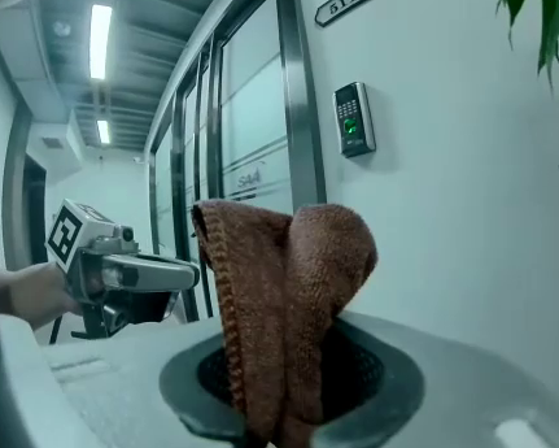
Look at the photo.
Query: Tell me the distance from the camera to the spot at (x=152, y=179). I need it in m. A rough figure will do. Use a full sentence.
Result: The distance between the lens and the spot at (x=152, y=179) is 3.6 meters.
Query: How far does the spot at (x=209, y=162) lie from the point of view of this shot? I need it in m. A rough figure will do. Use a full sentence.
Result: From the viewpoint of this photo, the spot at (x=209, y=162) is 1.2 meters away.
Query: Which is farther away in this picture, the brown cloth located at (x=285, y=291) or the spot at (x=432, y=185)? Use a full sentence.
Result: Of the brown cloth located at (x=285, y=291) and the spot at (x=432, y=185), the more distant from the viewpoint is the spot at (x=432, y=185).
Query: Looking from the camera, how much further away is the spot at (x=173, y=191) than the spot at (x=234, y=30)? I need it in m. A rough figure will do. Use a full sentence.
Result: With the spot at (x=234, y=30) set to zero depth, the spot at (x=173, y=191) sits at 0.9 meters.
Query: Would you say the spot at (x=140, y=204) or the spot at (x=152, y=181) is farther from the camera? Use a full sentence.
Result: In this photo, of the spot at (x=140, y=204) and the spot at (x=152, y=181), the more distant one is the spot at (x=140, y=204).
